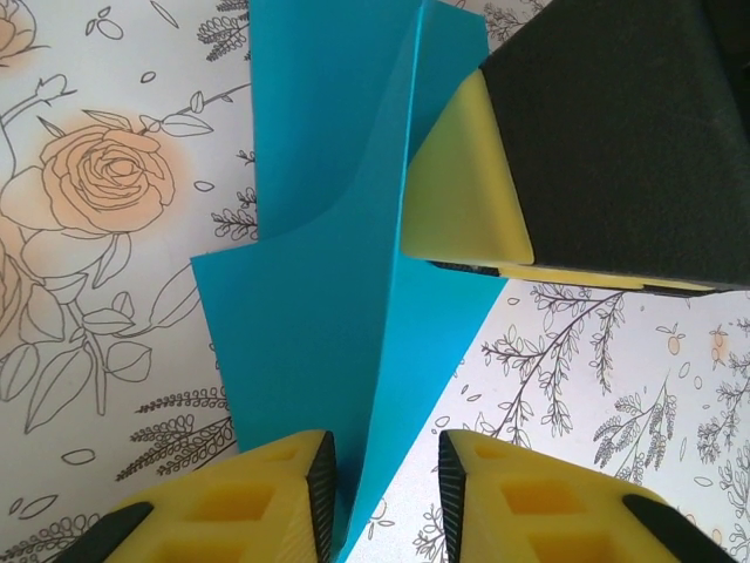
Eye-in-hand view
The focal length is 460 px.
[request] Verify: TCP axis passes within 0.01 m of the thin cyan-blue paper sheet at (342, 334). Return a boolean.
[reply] False
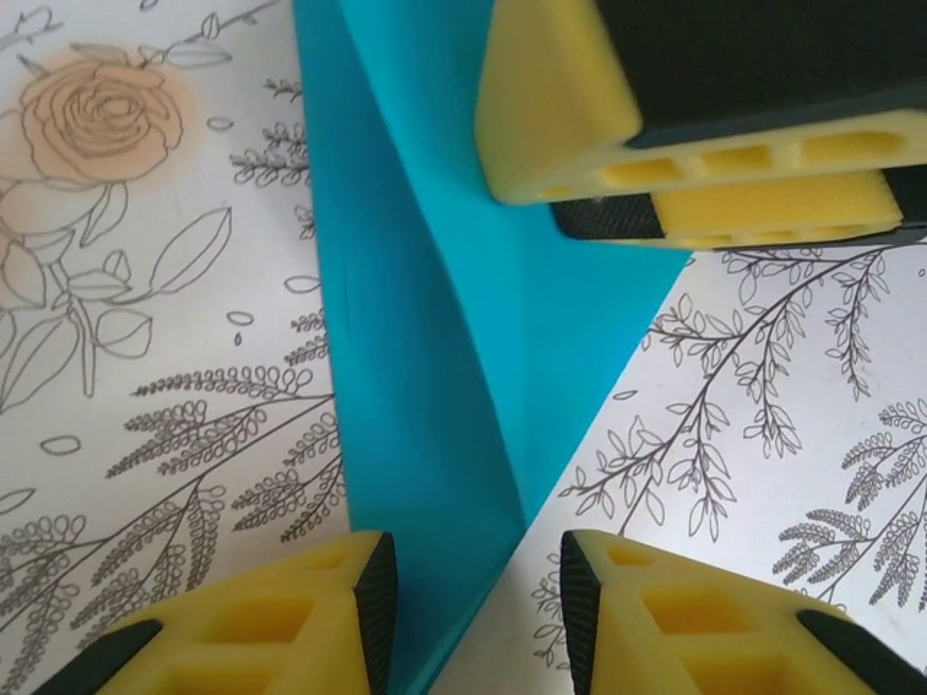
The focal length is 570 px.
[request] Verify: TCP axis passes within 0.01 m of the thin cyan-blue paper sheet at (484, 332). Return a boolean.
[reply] False
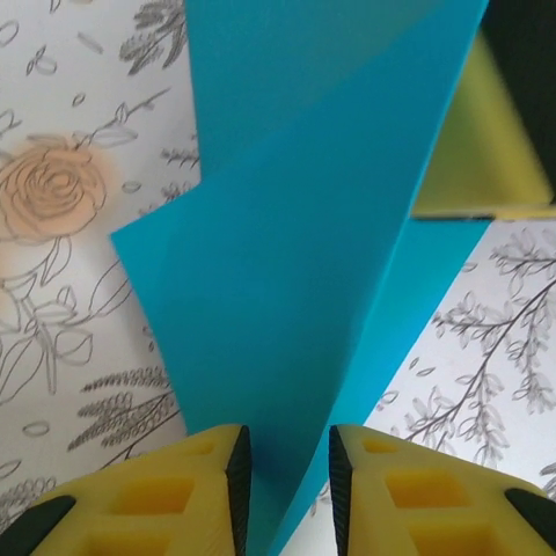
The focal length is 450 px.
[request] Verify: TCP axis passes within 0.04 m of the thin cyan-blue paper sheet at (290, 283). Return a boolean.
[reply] True
